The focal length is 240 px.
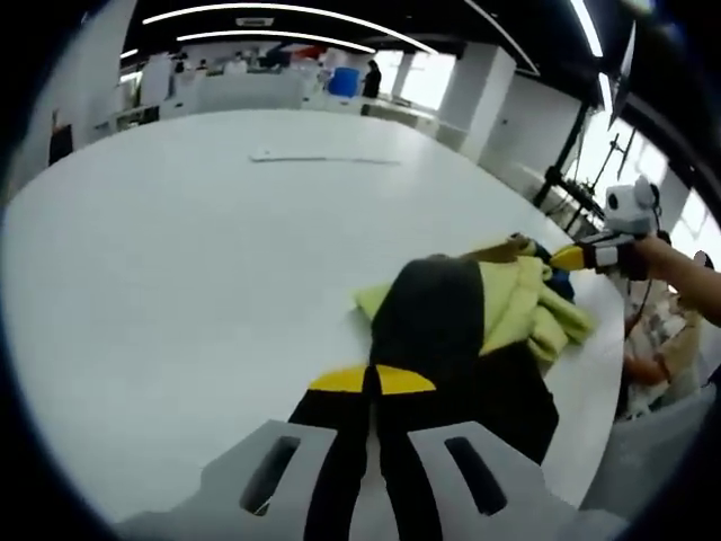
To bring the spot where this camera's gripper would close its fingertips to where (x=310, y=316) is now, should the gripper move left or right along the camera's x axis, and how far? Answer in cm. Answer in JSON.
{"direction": "left", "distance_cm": 3.8}

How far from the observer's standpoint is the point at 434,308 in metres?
0.138

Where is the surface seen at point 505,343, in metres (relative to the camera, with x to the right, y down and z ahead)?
(0.085, 0.049, 0.128)

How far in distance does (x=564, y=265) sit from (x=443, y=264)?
20.1 centimetres

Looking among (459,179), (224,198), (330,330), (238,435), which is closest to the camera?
(238,435)

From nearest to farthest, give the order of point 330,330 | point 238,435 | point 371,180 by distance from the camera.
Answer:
point 238,435 → point 330,330 → point 371,180

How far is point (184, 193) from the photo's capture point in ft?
0.714

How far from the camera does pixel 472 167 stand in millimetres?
697

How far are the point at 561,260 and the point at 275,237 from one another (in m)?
0.324

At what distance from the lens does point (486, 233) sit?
32.6 centimetres

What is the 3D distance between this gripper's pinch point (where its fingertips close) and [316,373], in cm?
3.2

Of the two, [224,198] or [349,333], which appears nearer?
[349,333]

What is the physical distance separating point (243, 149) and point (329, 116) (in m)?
0.528

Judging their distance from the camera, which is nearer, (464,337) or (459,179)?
(464,337)

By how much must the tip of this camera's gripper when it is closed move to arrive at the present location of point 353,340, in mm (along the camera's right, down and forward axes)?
(-9, -1, 25)

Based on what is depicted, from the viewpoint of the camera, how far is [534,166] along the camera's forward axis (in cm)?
345.3

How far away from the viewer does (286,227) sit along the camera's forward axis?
0.218 metres

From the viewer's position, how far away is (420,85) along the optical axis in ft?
14.266

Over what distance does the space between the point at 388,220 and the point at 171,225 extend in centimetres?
24.0

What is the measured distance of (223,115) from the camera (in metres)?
0.565

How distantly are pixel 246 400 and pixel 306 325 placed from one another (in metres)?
0.064

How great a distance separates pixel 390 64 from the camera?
4.441 m

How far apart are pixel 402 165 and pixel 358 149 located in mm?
100

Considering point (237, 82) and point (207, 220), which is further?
point (237, 82)

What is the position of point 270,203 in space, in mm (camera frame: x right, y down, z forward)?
(-109, -67, 241)

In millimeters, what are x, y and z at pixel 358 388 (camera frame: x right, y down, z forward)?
(-5, 48, 85)

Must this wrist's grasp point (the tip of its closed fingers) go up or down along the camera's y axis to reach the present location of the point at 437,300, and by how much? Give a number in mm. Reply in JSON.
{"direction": "up", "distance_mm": 29}
